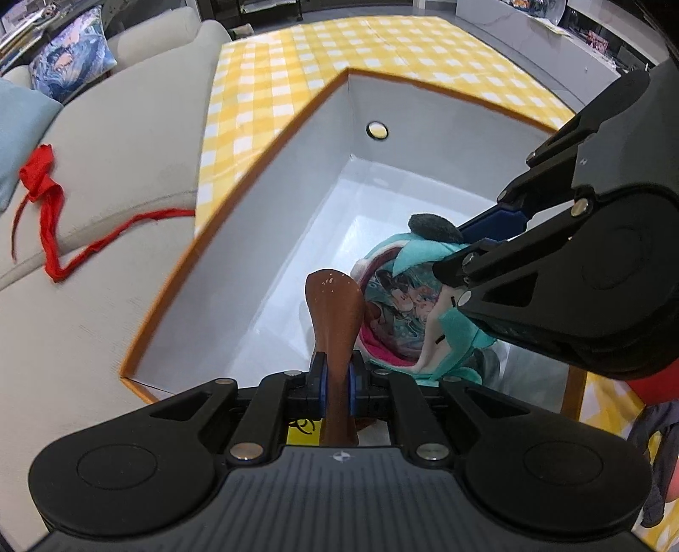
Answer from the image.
Would the spot at pixel (521, 178) be farther from the viewpoint than the teal plush at pixel (407, 306)? Write 1 for yes and 0 for no.
0
Would the spot at pixel (142, 379) be farther from the viewpoint than the spot at pixel (401, 12)? Write 1 for yes and 0 for no.
0
Would the spot at pixel (577, 335) be farther from the viewpoint than the spot at pixel (333, 160)? Write 1 for yes and 0 for no.
0
Would the spot at pixel (358, 328) be farther from the viewpoint than the spot at pixel (246, 424)? Write 1 for yes and 0 for no.
1
dist the spot at pixel (401, 12) to the teal plush at pixel (407, 306) (m)? Tell me briefly.
approx 2.45 m
